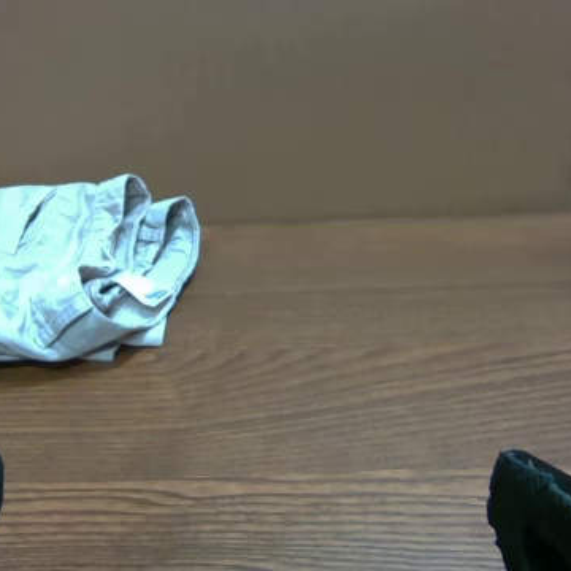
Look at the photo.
Compared with the jaws, the stitched grey cloth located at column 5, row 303 is off to the left.
Depth-wise, along the approach, the stitched grey cloth lies in front of the fingers by 26.4 cm.
